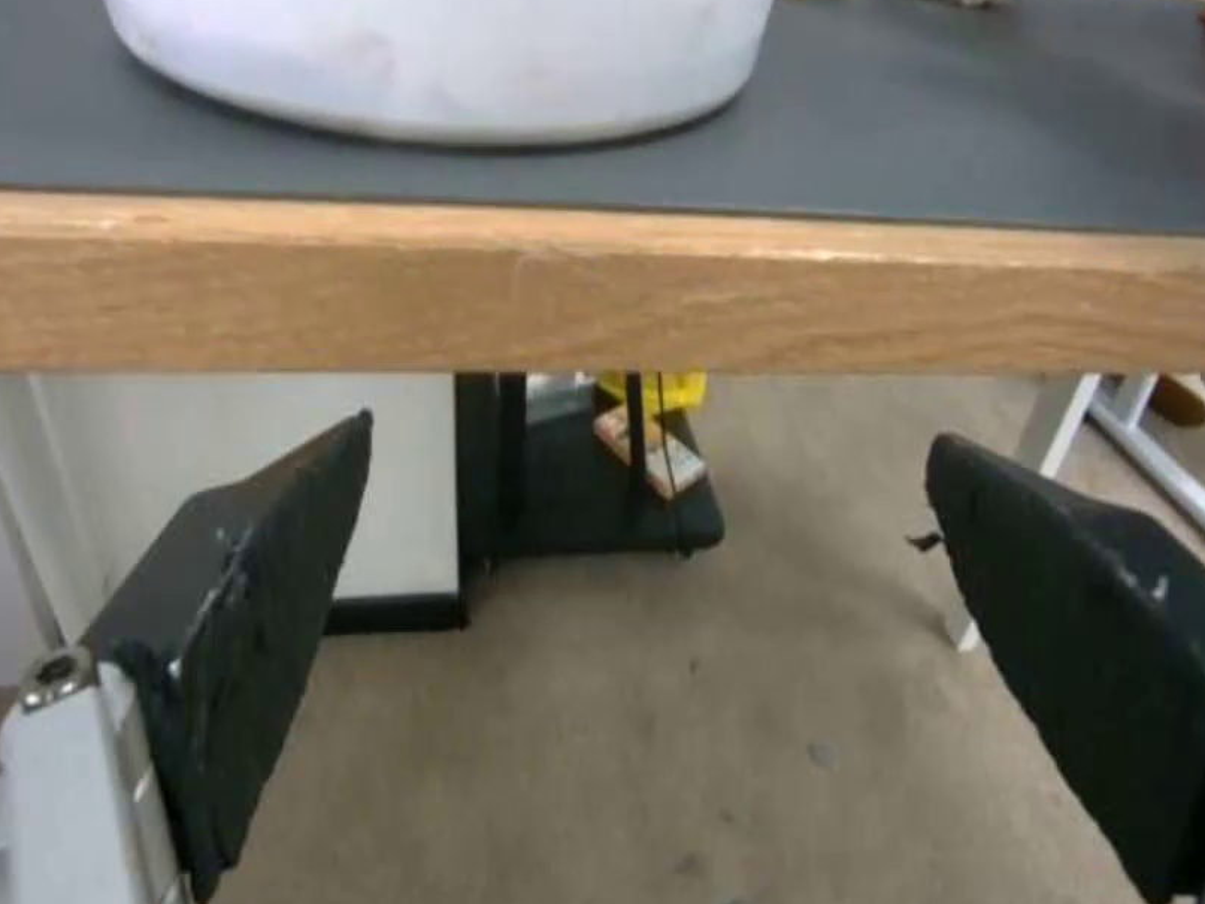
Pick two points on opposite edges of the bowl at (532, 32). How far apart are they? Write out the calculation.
True size ≈ 15.9 cm
Edges: (115, 32), (763, 32)
Size in pixels = 763 - 115 = 648 px
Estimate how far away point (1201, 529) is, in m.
1.44
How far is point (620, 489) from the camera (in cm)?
126.4
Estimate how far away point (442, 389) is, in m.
0.96
